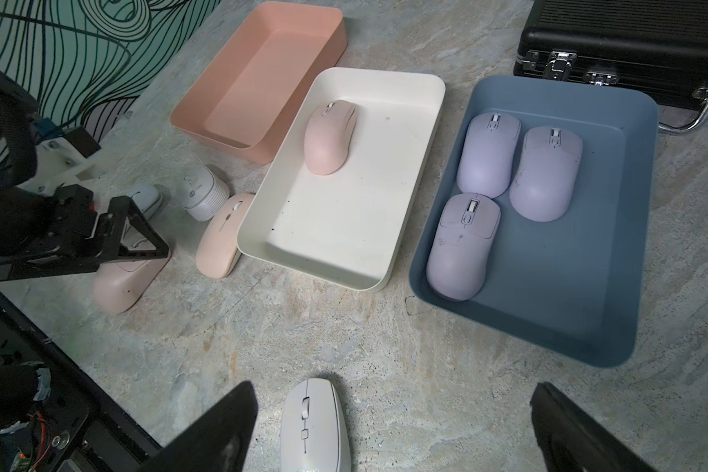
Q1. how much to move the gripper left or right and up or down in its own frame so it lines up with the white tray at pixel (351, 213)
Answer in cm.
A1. Aligning the claw with the white tray at pixel (351, 213) in the gripper's frame takes 4.9 centimetres to the left and 3.6 centimetres down.

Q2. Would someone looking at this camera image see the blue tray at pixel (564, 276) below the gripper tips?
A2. No.

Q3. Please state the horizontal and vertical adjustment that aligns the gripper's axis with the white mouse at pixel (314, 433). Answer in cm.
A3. Move 6.7 centimetres to the left and 16.0 centimetres down.

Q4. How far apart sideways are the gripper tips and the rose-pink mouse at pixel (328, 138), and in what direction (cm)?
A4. Should be 8.1 centimetres to the left.

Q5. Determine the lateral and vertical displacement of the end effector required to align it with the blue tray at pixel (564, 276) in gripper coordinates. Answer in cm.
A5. The sideways and vertical offset from the gripper's axis to the blue tray at pixel (564, 276) is 17.4 centimetres to the right and 6.4 centimetres down.

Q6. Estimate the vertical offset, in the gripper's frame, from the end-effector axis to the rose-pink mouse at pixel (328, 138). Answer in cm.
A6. You'd move 4.2 centimetres up.

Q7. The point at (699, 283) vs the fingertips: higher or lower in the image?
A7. The point at (699, 283) is higher in the image.

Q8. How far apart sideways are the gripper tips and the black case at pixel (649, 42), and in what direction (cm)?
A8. Should be 26.8 centimetres to the right.

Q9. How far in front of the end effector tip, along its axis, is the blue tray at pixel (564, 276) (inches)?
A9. I'd say 6.8 inches.

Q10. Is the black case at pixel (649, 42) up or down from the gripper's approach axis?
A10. In the end effector's frame, pointing straight at the black case at pixel (649, 42) requires the gripper to move up.

